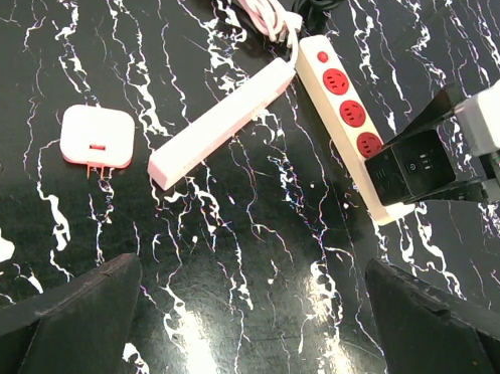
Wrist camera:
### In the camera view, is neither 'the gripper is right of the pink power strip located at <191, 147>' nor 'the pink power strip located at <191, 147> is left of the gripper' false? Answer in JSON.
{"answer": "yes"}

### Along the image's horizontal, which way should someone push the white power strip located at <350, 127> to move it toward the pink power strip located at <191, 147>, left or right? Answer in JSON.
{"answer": "left"}

